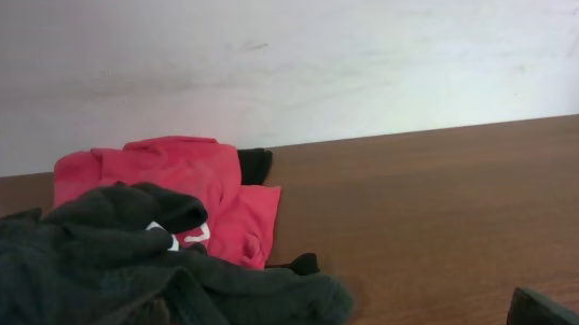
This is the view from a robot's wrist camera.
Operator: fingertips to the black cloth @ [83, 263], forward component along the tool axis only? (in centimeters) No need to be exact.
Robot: 12cm.
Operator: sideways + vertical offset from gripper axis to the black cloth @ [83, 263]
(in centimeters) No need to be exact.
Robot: 18cm to the left and 8cm down.
